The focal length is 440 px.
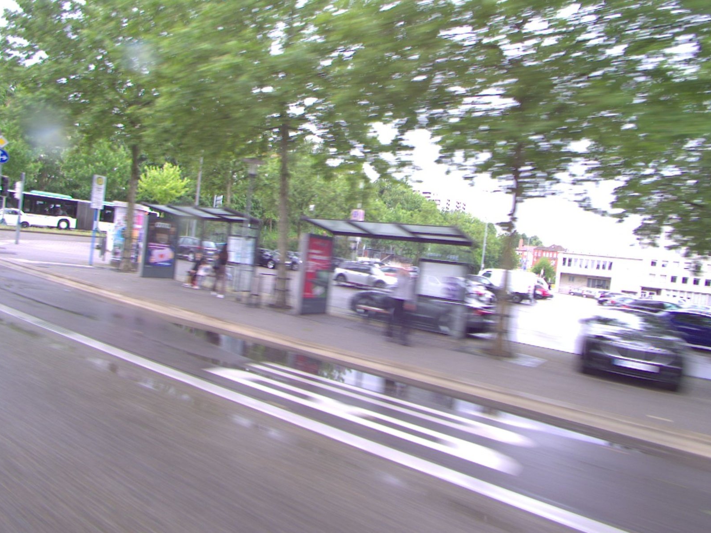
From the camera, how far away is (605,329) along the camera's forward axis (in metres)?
9.19

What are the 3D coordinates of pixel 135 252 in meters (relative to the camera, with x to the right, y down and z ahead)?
(-10.08, -0.60, 20.32)

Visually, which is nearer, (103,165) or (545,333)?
(545,333)

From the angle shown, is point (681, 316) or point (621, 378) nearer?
point (621, 378)

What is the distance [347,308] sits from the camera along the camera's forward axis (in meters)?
17.2

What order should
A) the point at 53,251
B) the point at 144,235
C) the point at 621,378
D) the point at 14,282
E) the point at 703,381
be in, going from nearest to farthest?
1. the point at 621,378
2. the point at 703,381
3. the point at 14,282
4. the point at 144,235
5. the point at 53,251

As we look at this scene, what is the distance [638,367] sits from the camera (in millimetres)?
8029

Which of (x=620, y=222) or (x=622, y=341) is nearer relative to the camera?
(x=622, y=341)

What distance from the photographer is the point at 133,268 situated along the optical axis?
20297mm

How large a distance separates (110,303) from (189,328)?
3.41 m

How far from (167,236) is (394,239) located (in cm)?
982

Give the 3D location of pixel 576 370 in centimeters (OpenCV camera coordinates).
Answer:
(489, 221, 956)

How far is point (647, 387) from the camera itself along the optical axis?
8.54 meters

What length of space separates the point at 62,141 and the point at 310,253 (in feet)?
43.6

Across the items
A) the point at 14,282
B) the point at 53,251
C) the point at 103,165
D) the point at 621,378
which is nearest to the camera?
the point at 621,378

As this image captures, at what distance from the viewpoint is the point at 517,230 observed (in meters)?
10.1

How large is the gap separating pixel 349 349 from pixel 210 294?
8285 mm

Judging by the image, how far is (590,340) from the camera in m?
8.91

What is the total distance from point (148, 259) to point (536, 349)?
14127 mm

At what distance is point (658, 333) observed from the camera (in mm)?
9051

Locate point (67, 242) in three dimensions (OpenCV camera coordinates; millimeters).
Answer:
(-18458, -1478, 28419)

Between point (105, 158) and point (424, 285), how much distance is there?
35424mm

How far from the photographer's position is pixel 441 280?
11.9 meters
